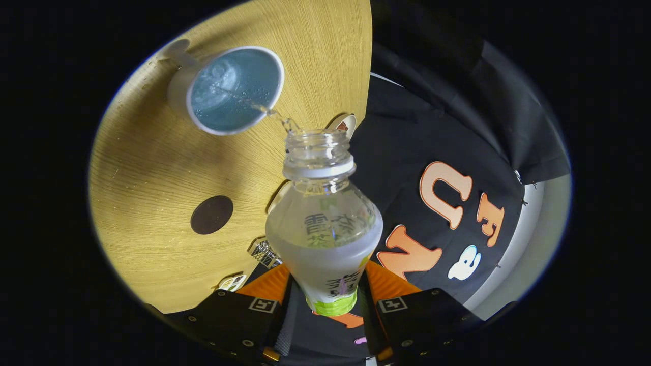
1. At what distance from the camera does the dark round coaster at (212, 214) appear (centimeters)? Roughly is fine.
about 31 centimeters
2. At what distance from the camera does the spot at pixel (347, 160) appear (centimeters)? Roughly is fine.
about 7 centimeters
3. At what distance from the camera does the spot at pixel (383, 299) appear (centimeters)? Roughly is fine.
about 7 centimeters
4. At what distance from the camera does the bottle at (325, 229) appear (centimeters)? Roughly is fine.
about 7 centimeters
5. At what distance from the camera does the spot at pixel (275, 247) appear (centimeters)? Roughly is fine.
about 8 centimeters
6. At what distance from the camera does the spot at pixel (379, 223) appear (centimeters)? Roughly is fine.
about 8 centimeters
